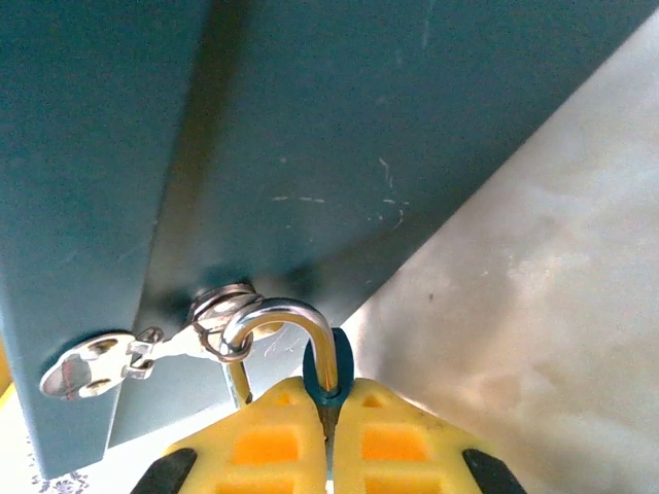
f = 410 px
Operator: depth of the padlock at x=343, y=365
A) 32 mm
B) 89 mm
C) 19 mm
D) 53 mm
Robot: B
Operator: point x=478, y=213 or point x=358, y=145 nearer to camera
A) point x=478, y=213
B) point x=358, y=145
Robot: B
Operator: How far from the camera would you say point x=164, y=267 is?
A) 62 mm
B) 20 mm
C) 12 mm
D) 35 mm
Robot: A
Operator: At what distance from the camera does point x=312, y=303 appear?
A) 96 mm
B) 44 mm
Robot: A
